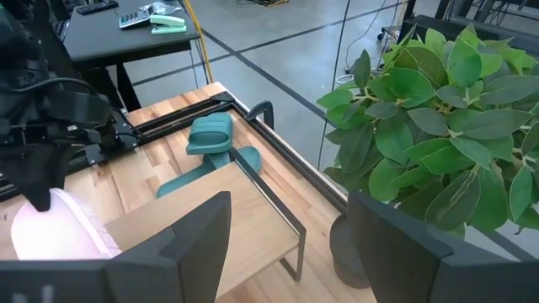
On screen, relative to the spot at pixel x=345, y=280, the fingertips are higher.
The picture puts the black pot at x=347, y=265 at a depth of 16.9 inches.
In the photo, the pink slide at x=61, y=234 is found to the left of the gripper.
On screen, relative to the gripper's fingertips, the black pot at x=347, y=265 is lower.
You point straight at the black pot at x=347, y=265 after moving 4.6 inches right and 10.3 inches down.
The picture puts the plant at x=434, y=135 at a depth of 7.3 inches.
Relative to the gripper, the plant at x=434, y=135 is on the right.
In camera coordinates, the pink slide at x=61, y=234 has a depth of 11.6 inches.
